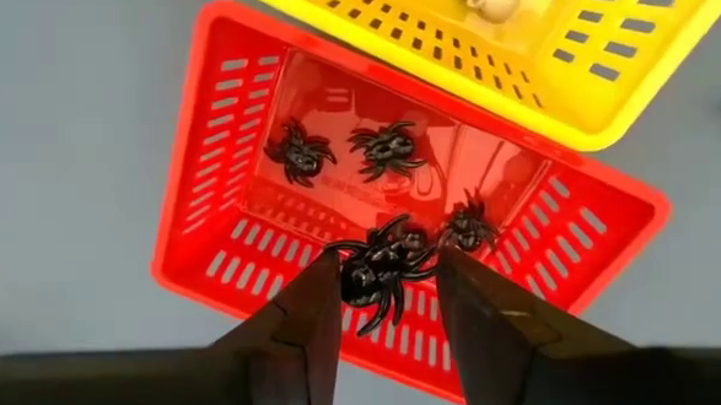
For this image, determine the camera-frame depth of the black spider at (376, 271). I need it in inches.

Approximately 3.9 in

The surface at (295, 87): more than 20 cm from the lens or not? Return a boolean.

False

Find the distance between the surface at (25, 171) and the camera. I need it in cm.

Approximately 21.3 cm

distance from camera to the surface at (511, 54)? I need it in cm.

Approximately 15.7 cm

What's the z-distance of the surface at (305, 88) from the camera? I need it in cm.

Approximately 17.4 cm

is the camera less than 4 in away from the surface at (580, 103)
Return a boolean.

False

